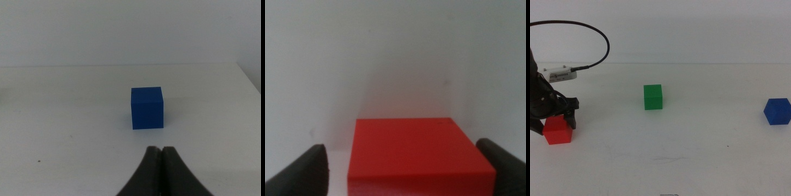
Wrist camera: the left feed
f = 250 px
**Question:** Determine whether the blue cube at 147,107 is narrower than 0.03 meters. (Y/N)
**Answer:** N.

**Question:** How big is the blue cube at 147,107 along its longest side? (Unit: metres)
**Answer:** 0.070 meters.

